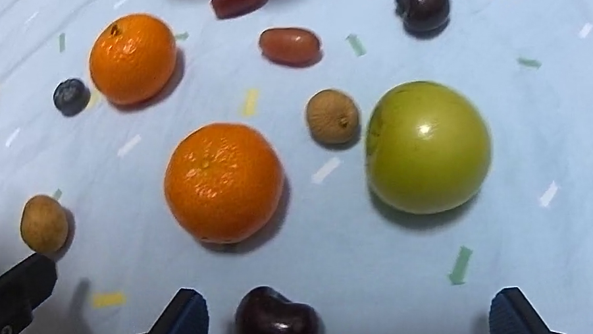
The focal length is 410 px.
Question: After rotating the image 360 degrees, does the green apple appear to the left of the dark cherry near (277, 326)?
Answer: no

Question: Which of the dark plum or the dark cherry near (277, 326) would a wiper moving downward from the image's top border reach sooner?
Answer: the dark plum

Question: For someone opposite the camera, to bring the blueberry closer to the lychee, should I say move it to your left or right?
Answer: left

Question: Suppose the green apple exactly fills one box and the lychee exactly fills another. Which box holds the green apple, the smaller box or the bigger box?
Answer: the bigger box

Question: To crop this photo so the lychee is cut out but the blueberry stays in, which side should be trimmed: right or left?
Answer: right

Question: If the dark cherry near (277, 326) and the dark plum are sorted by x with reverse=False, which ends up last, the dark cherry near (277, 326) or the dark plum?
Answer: the dark plum

